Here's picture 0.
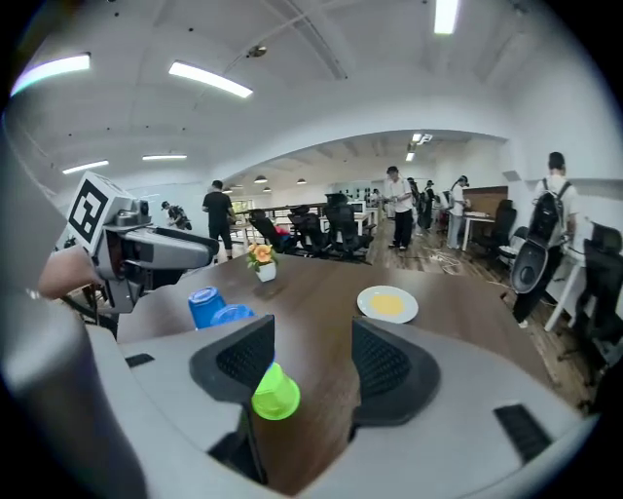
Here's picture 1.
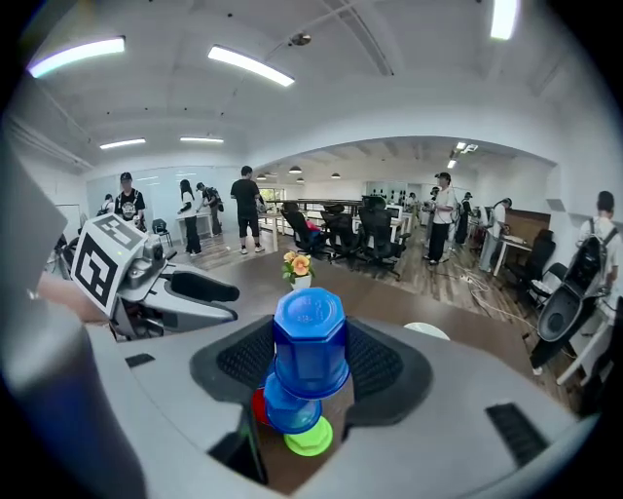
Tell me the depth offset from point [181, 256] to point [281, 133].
approx. 57 centimeters
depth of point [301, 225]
approx. 201 centimeters
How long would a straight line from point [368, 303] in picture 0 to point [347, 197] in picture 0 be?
approx. 154 centimeters
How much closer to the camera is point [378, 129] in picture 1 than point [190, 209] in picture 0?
202 centimeters
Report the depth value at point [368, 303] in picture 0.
approx. 36 centimeters
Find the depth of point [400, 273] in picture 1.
approx. 203 centimeters
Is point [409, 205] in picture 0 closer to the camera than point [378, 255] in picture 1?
no
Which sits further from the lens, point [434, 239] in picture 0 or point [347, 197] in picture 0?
point [434, 239] in picture 0
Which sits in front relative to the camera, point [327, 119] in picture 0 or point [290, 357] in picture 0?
point [290, 357] in picture 0
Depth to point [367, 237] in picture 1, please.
approx. 189 centimeters
